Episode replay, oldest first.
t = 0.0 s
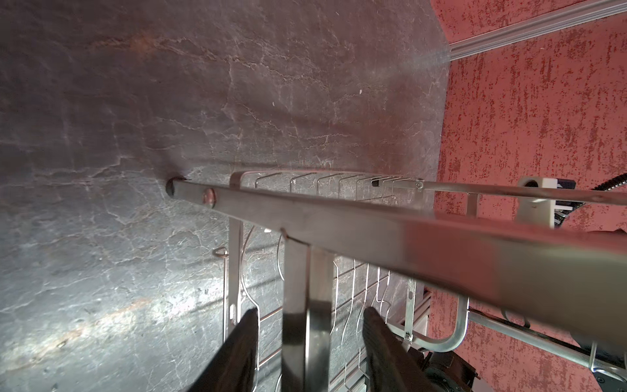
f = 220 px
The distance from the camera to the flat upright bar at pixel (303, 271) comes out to 0.066 m.
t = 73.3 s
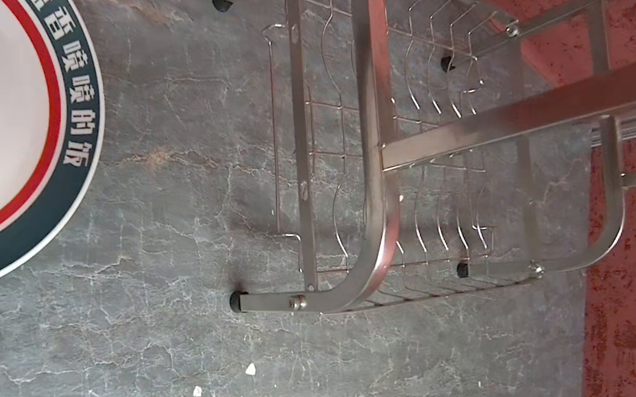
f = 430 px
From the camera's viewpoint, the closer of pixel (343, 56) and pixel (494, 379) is pixel (343, 56).
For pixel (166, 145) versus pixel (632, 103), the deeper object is pixel (166, 145).
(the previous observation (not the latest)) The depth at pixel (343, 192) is 0.329 m.
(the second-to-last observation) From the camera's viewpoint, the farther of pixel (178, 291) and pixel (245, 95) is pixel (245, 95).
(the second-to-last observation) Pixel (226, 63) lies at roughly 0.188 m from the camera.
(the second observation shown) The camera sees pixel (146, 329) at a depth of 0.272 m.
